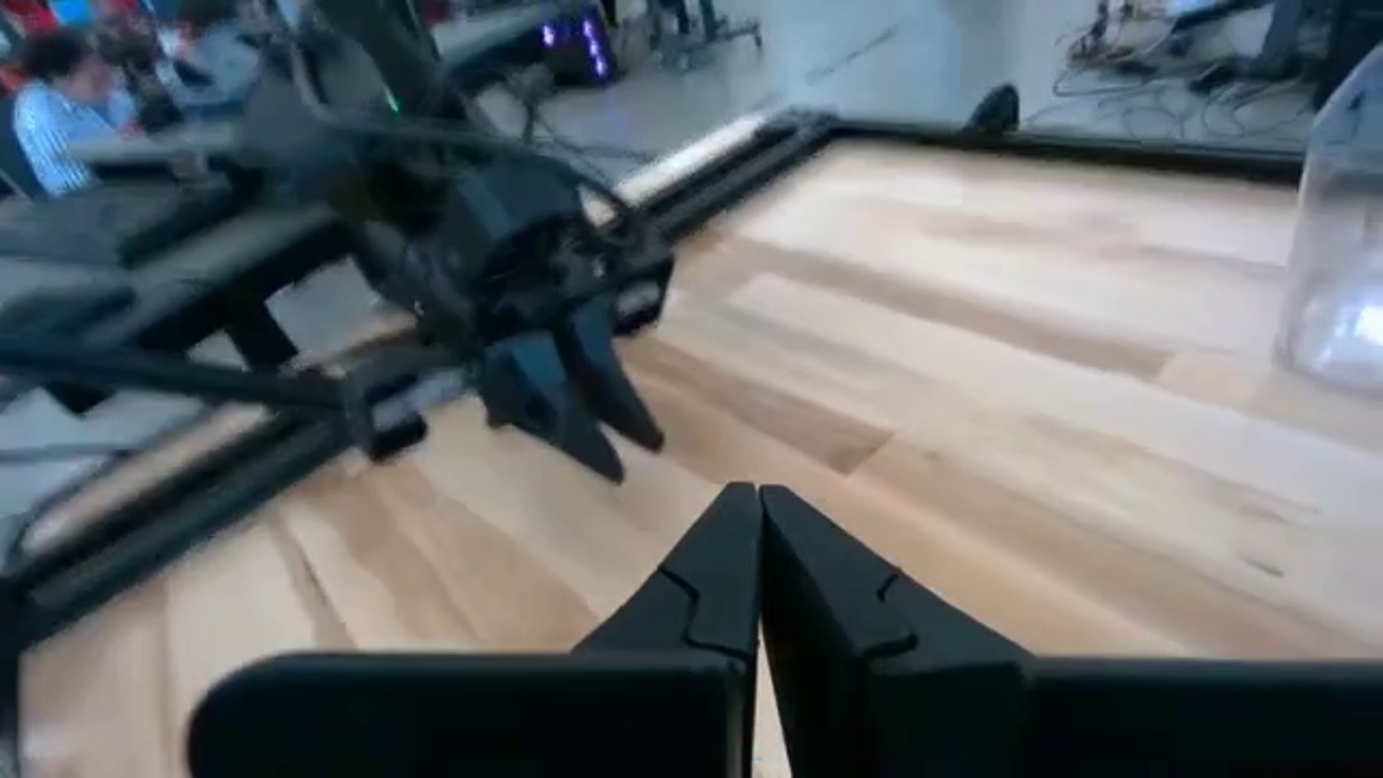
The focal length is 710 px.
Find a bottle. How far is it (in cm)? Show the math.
Location: (1332, 303)
Endpoints: (1330, 100), (1330, 383)
Size in the image = 383 - 100 = 283 px
Real size ≈ 12.4 cm
Depth = focal length × real size / size in the image = 710 × 12.4 / 283 = 31.1 cm
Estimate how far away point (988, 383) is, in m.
0.37
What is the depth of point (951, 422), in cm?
35.6
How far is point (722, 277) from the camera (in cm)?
53.3
